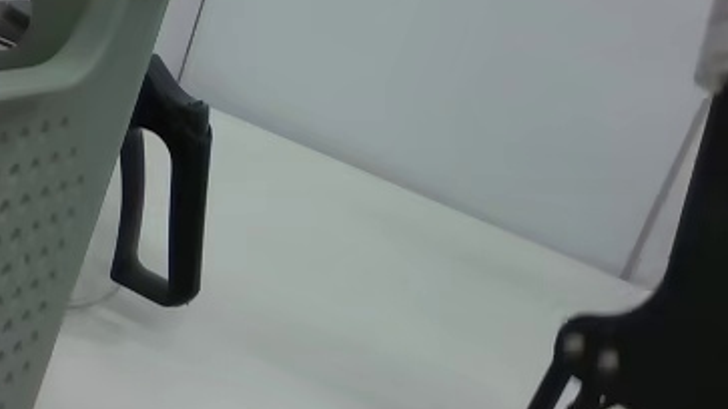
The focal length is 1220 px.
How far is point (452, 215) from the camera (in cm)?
93.3
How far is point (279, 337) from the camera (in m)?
0.606
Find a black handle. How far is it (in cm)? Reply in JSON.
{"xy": [169, 113], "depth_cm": 51.6}
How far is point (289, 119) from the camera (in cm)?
100.2
